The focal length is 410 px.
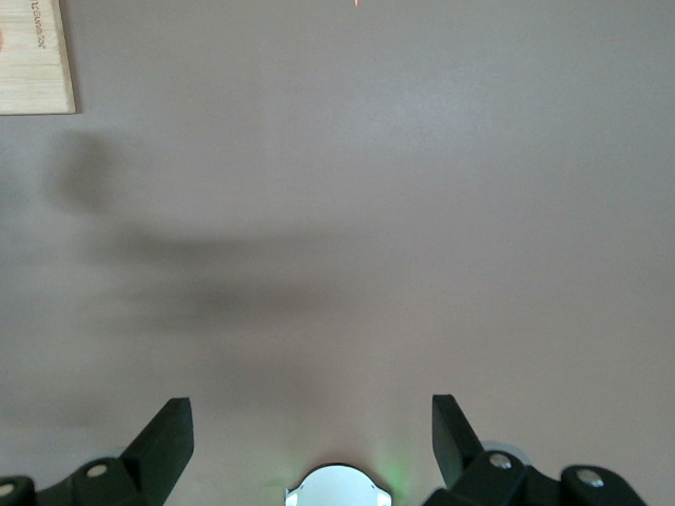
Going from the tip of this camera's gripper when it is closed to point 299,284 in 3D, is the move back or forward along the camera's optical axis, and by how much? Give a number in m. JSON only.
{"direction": "forward", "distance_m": 0.482}

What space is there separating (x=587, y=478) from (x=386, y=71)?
573 mm

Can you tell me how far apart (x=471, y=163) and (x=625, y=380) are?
17.38 inches

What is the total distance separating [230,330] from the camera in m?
0.667

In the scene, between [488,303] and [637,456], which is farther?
[637,456]

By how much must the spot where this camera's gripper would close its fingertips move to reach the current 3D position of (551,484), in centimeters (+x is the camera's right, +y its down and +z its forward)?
(6.4, -0.2, -6.2)

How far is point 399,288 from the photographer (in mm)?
642

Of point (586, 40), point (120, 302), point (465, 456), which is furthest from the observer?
point (120, 302)

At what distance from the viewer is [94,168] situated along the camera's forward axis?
0.617 metres

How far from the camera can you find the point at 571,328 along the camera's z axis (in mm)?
647

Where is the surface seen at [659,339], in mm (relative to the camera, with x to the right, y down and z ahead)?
(511, 136, 646)

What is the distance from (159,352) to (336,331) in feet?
0.985

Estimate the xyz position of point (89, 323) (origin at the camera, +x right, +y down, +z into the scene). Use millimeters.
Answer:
(-417, 114, 673)

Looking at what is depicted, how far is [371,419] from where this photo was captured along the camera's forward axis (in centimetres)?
69.4

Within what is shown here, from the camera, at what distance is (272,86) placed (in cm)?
58.4

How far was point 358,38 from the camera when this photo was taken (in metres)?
0.567

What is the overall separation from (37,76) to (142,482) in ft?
2.234

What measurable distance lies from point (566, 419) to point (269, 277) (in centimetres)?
55.0

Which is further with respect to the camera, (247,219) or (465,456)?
(247,219)

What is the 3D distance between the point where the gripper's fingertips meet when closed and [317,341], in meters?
0.509

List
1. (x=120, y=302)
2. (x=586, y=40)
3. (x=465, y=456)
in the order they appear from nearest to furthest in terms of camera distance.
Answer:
(x=465, y=456), (x=586, y=40), (x=120, y=302)

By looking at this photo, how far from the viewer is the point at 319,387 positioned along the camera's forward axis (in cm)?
68.4

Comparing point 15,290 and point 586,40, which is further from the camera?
point 15,290

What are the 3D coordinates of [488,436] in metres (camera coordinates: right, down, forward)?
(0.255, 0.312, 0.693)

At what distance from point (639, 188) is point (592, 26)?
0.784 ft

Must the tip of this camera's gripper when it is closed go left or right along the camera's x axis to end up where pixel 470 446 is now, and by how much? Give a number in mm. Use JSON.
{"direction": "right", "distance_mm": 48}

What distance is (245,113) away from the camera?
593 millimetres
